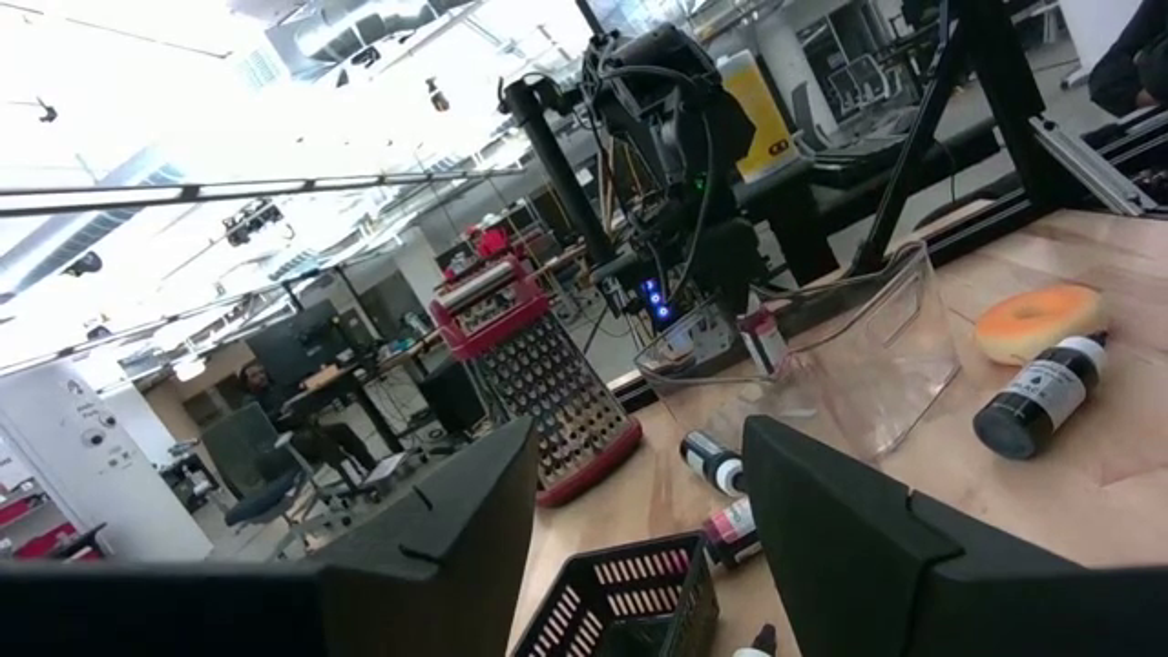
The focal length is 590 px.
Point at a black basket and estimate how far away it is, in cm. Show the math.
Position in the image: (630, 603)
Endpoints: (546, 594), (714, 594)
Apparent size = 714 - 546 = 168 px
True size ~ 11.2 cm
Distance from the camera = focal length * true size / apparent size = 590 * 11.2 / 168 = 39.3 cm
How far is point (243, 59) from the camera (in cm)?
380.1
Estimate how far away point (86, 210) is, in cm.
374.2
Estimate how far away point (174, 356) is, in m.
4.56
